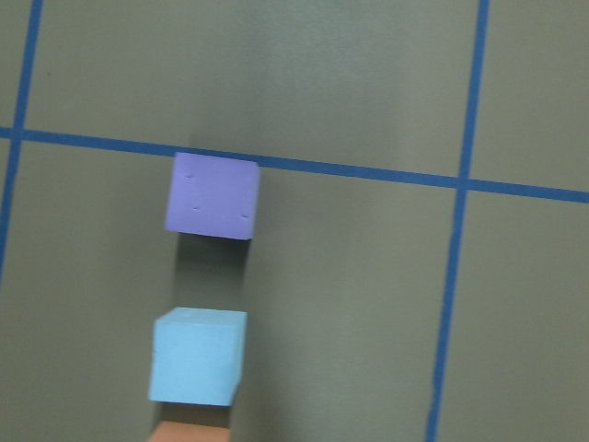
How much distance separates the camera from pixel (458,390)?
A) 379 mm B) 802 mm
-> A) 379 mm
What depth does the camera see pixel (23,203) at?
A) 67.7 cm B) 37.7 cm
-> B) 37.7 cm
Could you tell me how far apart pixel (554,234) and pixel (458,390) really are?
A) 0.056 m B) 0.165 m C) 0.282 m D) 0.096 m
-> B) 0.165 m
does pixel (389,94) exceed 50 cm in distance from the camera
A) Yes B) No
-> B) No
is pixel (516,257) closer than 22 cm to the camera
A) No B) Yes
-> A) No
